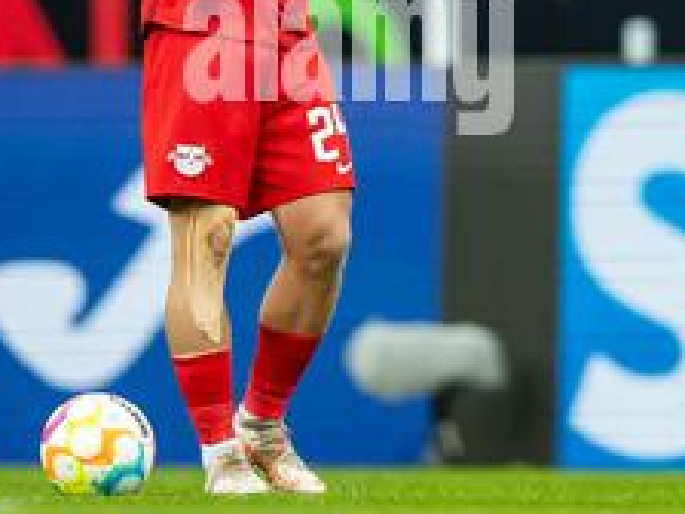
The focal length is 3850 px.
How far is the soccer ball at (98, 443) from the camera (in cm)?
1063.3
